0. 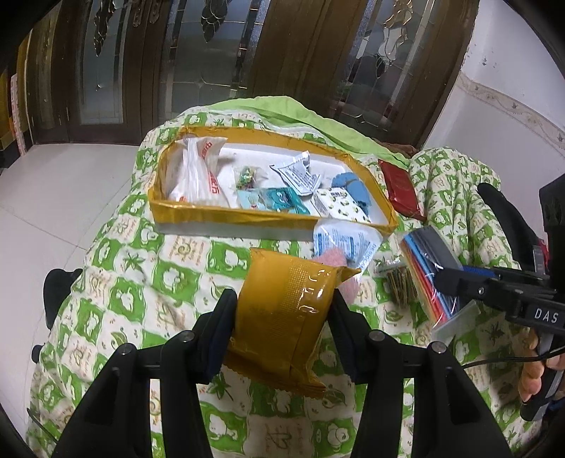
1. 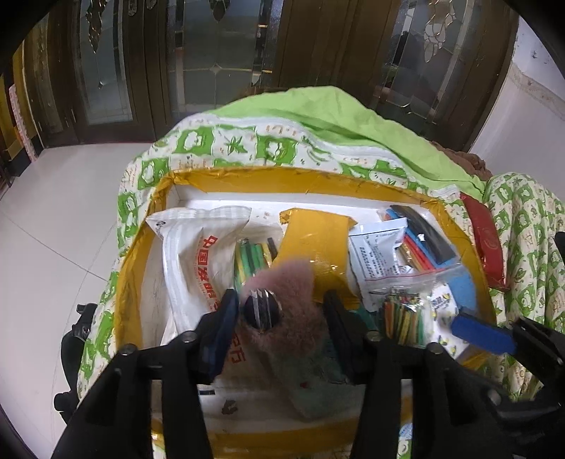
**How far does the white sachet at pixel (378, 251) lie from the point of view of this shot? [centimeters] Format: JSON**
{"value_cm": 17.4}

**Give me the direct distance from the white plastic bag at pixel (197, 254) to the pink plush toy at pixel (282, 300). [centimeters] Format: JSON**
{"value_cm": 5.4}

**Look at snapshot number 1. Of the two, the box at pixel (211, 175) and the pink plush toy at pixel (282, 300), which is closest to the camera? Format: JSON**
{"value": "pink plush toy"}

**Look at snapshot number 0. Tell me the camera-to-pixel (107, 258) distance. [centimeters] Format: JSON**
{"value_cm": 16.8}

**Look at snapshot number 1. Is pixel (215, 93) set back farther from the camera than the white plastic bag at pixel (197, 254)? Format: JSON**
{"value": true}

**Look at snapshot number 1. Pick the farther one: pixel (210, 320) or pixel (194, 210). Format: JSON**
{"value": "pixel (194, 210)"}

